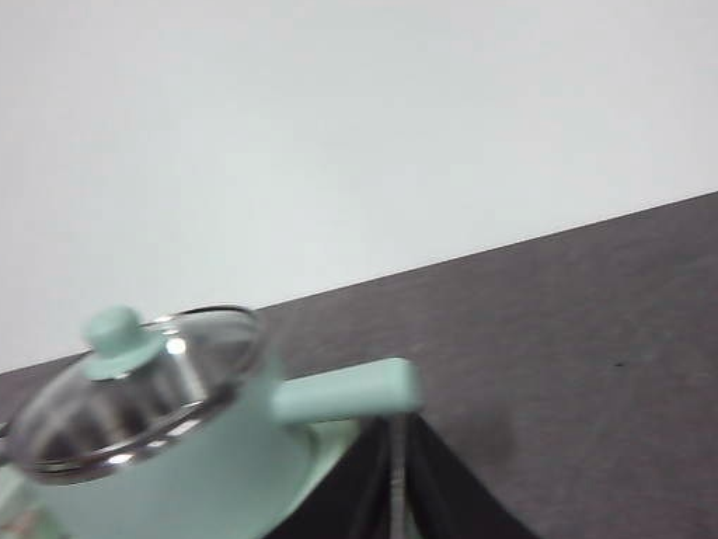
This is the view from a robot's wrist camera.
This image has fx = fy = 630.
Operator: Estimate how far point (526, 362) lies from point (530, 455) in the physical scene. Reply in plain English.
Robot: The direct distance between point (530, 455) and point (526, 362) works out to 11.2 cm.
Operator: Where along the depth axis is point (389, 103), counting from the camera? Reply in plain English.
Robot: Point (389, 103) lies at roughly 71.9 cm from the camera.
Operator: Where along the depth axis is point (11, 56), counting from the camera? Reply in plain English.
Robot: Point (11, 56) is at a depth of 77.1 cm.
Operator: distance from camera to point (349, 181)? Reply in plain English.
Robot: The estimated depth of point (349, 181) from the camera is 76.4 cm.
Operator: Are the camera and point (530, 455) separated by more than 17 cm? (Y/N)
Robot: Y.
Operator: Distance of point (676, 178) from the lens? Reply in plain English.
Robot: Point (676, 178) sits 69.9 cm from the camera.
